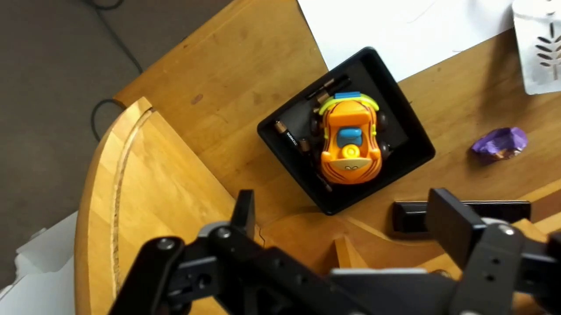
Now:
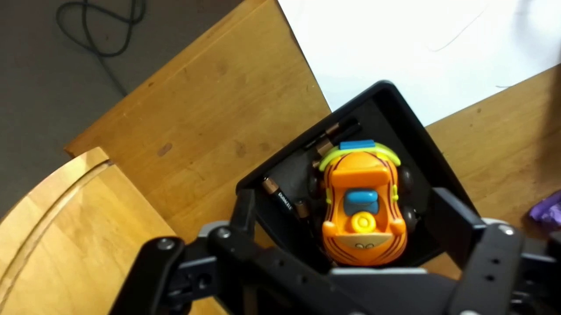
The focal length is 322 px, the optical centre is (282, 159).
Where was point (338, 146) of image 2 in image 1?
[333, 96]
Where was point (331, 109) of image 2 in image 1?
[328, 68]
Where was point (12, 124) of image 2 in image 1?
[12, 78]
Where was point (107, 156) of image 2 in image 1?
[150, 104]
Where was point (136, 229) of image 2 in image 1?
[179, 159]
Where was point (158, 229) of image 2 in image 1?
[193, 161]
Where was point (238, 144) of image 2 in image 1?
[255, 95]
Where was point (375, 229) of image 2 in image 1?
[359, 156]
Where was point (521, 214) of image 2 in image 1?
[466, 148]
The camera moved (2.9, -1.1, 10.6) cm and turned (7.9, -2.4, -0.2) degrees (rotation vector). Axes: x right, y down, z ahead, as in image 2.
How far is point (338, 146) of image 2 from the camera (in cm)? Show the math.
Match in image 1: (333, 96)
Lens distortion: small
Without the rotation = (333, 96) rotated by (-7.9, 2.4, 0.2) degrees = (346, 141)
Shift in x = 346 − 338 = 8 px, too small to triangulate
Estimated depth ≈ 30.7 cm
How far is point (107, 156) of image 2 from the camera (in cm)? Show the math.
Match in image 1: (150, 104)
Lens distortion: small
Without the rotation = (150, 104) rotated by (-7.9, 2.4, 0.2) degrees = (167, 149)
Shift in x = 167 − 107 = 60 px
Pixels from centre = 167 − 282 = -115 px
Depth = (focal length × move right − pixels from centre × move ahead) ÷ shift = (322 × 2.9 − (-115) × 10.6) ÷ 60 = (933.8 − (-1219)) ÷ 60 = 2152.8 ÷ 60 = 35.9 cm
